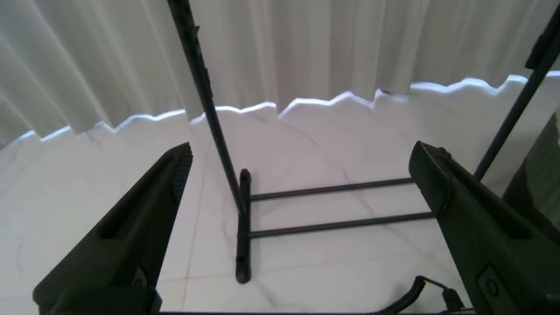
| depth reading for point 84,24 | 108.2 cm |
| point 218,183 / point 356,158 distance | 53.1 cm |
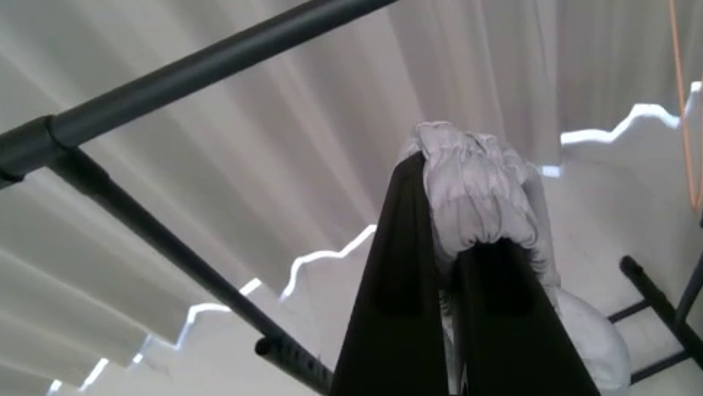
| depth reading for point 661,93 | 141.0 cm |
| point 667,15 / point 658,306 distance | 79.1 cm |
